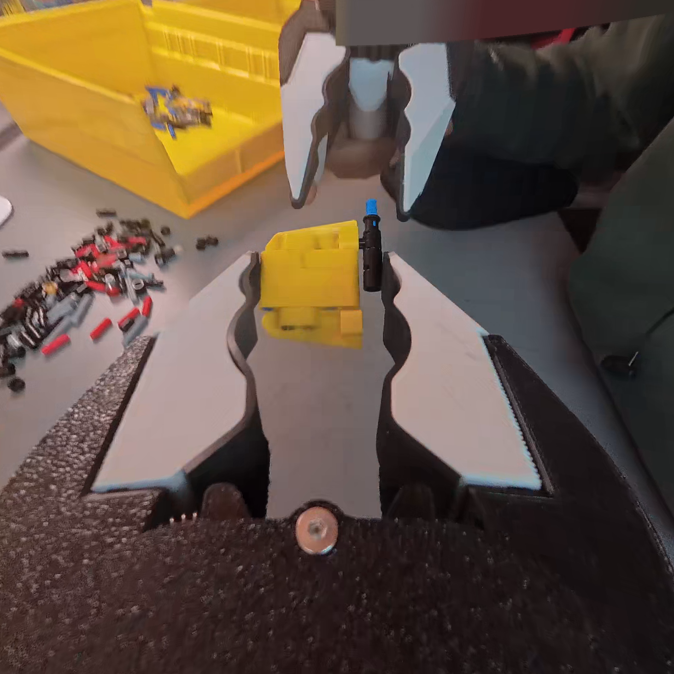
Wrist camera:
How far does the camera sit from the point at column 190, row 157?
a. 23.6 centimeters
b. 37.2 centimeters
b
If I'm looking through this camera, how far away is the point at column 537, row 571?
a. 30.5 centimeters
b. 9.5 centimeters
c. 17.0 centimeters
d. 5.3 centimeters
d
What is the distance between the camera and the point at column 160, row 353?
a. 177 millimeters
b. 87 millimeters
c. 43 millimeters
b
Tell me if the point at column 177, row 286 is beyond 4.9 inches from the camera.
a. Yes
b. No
a
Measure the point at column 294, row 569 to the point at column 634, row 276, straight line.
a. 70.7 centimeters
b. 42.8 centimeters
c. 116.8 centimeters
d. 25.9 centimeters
d
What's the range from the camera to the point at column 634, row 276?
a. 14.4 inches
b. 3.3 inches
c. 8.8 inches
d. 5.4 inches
c
